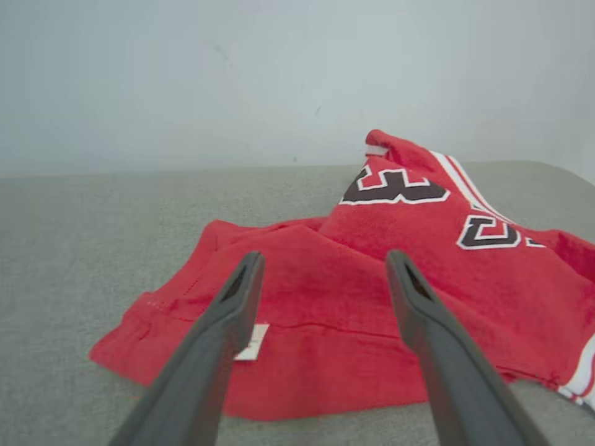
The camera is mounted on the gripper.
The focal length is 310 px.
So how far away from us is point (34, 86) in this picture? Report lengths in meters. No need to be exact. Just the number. 0.40
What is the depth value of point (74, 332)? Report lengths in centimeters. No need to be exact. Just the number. 18
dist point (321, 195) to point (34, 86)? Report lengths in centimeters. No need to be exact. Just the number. 40
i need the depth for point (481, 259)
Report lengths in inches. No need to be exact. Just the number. 8
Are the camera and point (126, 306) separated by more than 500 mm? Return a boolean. False
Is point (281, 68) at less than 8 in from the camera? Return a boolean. False
